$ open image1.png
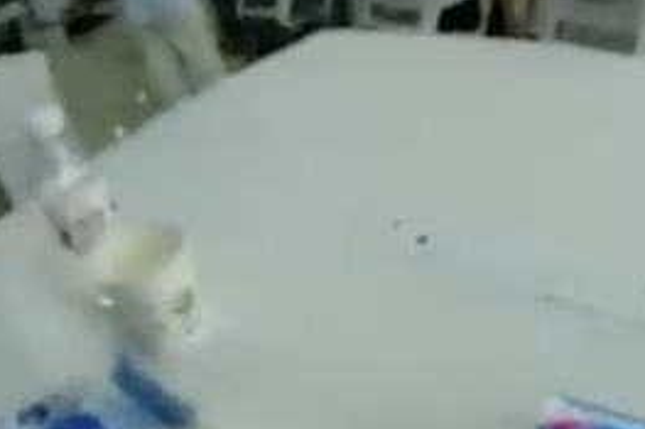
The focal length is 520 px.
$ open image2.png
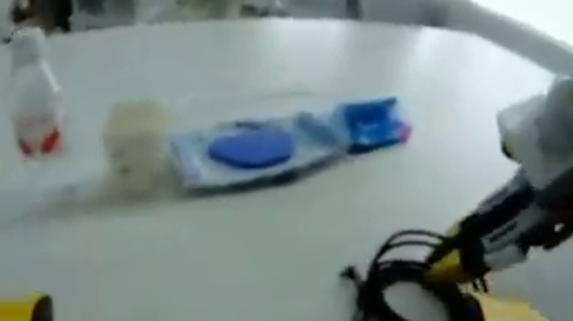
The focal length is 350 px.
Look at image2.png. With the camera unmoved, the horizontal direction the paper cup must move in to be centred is right.
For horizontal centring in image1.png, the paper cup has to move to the right.
